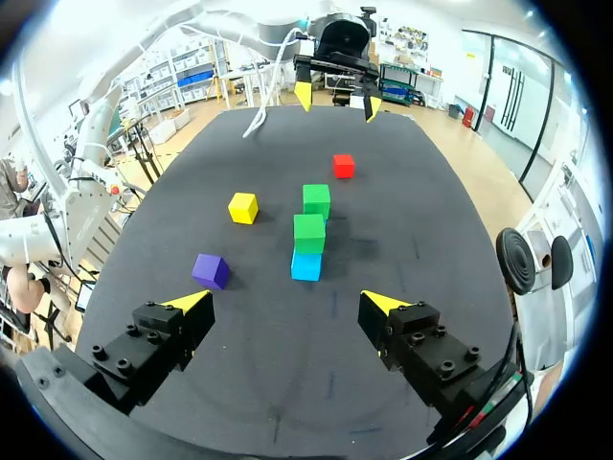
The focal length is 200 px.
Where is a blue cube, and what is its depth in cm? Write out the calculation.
Location: (305, 264)
Edges: (291, 264), (320, 268)
Apparent size = √((320 − 291)² + (268 − 264)²) = 29 px
Physical size ≈ 3.1 cm
Distance = focal length × physical size ÷ apparent size = 200 × 3.1 ÷ 29 = 21.4 cm
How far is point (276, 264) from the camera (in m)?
0.24
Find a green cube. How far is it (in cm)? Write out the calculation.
Location: (309, 227)
Edges: (309, 215), (309, 253)
Apparent size = 253 − 215 = 38 px
Physical size ≈ 3.9 cm
Distance = focal length × physical size ÷ apparent size = 200 × 3.9 ÷ 38 = 20.5 cm
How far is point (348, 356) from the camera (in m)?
0.16
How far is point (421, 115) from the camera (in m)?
2.64
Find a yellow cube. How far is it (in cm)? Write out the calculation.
Location: (243, 205)
Edges: (228, 208), (258, 208)
Apparent size = 258 − 228 = 30 px
Physical size ≈ 4.2 cm
Distance = focal length × physical size ÷ apparent size = 200 × 4.2 ÷ 30 = 28.0 cm
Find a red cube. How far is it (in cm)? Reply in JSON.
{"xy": [343, 165], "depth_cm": 31.8}
